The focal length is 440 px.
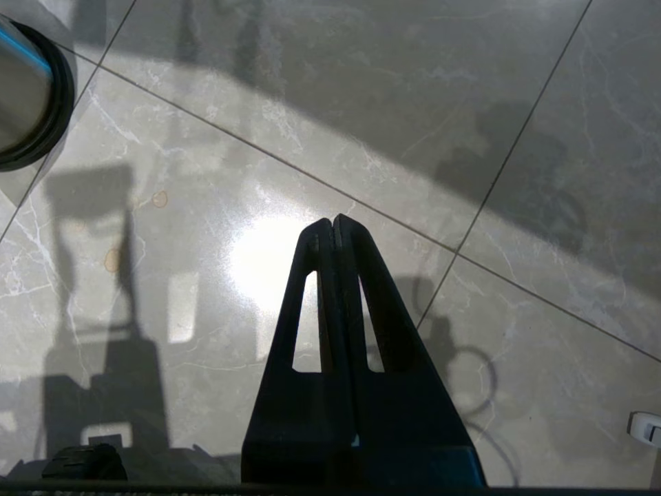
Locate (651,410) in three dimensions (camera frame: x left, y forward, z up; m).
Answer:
(-0.430, 0.619, -0.219)

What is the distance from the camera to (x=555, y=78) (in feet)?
2.10

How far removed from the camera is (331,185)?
63.0cm

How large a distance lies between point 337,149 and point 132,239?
32.3 centimetres

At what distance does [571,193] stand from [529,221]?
7.0 centimetres

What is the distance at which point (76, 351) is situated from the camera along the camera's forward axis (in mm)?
611

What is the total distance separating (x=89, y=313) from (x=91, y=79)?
348 mm

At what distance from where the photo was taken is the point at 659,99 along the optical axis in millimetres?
641

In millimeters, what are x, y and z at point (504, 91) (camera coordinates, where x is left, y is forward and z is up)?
(-244, 638, 220)

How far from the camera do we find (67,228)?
2.037 ft

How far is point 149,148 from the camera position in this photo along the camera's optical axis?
0.63 meters

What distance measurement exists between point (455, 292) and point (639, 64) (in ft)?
1.35

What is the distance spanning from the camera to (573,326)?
2.036 feet

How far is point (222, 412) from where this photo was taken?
0.61 meters

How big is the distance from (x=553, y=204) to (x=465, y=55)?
0.798ft

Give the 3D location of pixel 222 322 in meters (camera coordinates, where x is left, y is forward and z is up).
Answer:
(0.155, 0.617, -0.105)

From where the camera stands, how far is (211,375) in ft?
2.01

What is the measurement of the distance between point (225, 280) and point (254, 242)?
0.221ft
